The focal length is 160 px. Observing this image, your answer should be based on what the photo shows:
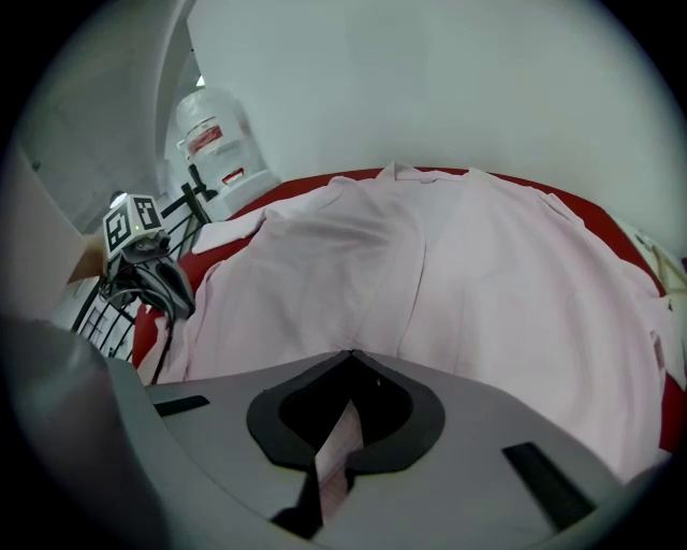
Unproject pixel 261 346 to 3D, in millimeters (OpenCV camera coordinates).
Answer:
(-73, 60, 117)

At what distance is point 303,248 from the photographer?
207mm

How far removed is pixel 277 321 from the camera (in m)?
0.135

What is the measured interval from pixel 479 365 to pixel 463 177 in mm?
376

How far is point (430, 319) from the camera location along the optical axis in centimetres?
10.1

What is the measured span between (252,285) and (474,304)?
0.225 meters

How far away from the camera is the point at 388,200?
0.249 meters

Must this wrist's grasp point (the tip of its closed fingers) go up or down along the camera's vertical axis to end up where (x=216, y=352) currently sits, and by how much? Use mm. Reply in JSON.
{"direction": "down", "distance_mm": 24}

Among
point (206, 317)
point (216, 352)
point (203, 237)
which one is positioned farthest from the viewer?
point (203, 237)

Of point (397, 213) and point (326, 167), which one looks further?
point (326, 167)

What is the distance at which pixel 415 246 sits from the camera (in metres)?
0.151

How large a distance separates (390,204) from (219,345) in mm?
280

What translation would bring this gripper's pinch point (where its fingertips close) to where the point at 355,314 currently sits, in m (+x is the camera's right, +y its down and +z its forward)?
(0.011, -0.021, 0.016)

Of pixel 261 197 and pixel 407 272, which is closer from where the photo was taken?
pixel 407 272

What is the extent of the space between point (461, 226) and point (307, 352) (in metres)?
0.200

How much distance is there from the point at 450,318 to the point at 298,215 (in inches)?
10.23

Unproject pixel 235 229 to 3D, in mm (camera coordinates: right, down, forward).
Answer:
(-289, -109, 352)

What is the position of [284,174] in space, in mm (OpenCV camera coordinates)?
(-304, -457, 660)

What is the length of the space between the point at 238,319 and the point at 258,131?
848 mm

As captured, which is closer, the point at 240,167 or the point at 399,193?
the point at 399,193

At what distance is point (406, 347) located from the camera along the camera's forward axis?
9.4 centimetres

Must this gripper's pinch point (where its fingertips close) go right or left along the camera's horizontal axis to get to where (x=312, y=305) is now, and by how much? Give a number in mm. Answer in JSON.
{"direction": "left", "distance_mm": 26}

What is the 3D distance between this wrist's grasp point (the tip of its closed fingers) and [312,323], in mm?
32

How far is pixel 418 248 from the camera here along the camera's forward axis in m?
0.149

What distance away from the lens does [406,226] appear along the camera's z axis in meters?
0.178

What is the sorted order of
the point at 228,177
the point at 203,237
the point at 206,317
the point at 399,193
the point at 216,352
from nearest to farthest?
1. the point at 216,352
2. the point at 206,317
3. the point at 399,193
4. the point at 203,237
5. the point at 228,177

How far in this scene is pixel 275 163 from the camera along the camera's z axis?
63.7 centimetres
